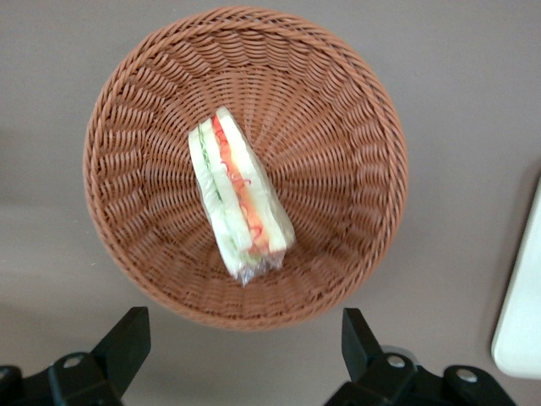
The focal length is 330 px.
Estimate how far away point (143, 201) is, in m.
0.344
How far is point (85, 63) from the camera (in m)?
0.323
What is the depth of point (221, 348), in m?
0.401
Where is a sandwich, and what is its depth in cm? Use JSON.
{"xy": [239, 195], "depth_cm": 26.5}
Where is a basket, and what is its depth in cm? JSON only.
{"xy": [338, 126], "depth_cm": 32.0}
